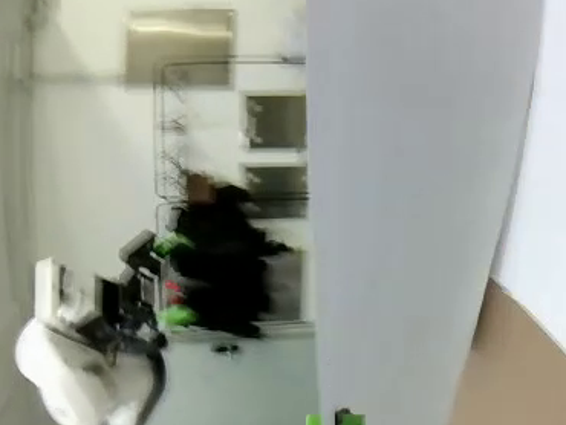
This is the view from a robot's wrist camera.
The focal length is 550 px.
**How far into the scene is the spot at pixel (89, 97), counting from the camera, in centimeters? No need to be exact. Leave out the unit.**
412

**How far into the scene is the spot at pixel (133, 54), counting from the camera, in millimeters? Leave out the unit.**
4117

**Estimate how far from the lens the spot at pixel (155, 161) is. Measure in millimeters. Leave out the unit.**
4246

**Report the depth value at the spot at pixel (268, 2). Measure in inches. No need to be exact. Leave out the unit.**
164

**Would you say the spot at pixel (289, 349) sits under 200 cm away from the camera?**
no

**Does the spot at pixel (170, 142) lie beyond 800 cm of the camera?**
no

